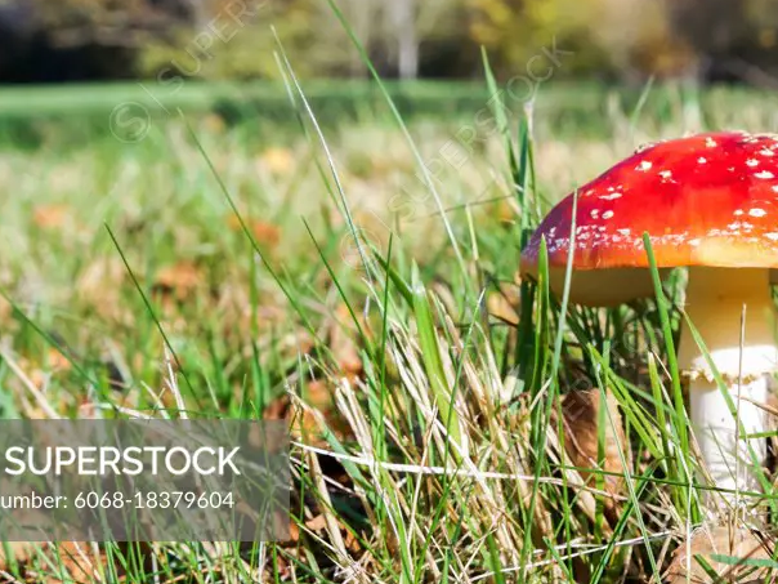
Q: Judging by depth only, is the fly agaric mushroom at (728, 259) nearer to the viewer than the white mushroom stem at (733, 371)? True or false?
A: True.
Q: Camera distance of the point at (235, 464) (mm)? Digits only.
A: 352
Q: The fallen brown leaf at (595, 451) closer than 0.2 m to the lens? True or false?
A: False.
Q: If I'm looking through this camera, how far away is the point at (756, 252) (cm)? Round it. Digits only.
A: 33
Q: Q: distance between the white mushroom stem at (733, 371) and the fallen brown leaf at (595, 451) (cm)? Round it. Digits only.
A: 6
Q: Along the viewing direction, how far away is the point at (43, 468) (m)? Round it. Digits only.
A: 0.39
